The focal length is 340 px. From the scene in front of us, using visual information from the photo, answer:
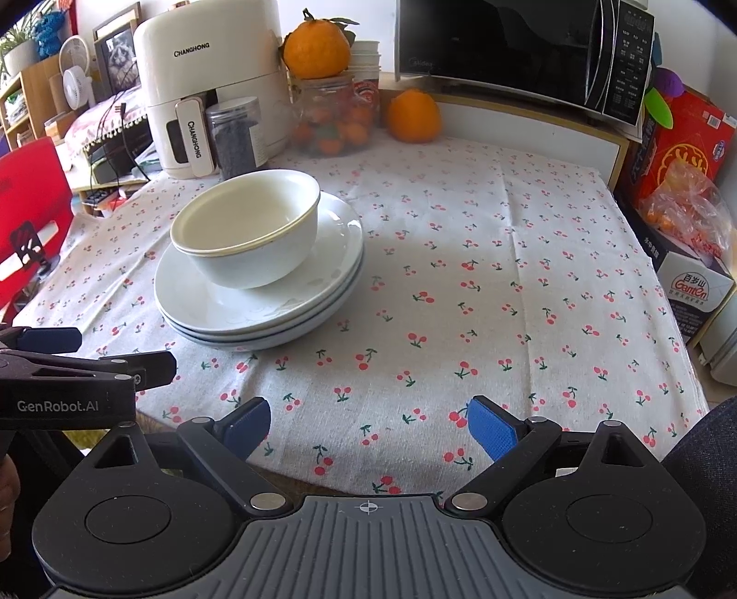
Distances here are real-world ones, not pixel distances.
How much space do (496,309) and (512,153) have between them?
415 millimetres

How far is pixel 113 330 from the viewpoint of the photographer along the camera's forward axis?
258mm

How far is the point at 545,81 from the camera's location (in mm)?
421

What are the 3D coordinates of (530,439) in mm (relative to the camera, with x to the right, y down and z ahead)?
(42, 31, 78)

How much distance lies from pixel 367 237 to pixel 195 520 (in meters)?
0.312

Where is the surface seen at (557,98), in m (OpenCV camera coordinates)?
(0.319, -0.373, 0.433)

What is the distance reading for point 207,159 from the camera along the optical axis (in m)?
0.389

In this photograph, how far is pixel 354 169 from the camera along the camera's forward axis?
1.454 ft

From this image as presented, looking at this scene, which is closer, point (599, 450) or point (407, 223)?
point (599, 450)

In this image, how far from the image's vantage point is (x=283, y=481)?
176 millimetres

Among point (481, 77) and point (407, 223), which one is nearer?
point (407, 223)

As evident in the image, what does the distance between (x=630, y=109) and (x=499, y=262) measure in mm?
462

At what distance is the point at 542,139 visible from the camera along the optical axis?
1.729 feet

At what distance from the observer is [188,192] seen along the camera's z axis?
432mm

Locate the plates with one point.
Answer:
(258, 318)

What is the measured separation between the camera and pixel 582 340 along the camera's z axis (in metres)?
0.246

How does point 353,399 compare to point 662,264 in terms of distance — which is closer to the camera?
point 353,399

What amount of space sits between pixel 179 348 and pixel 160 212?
10.75 inches
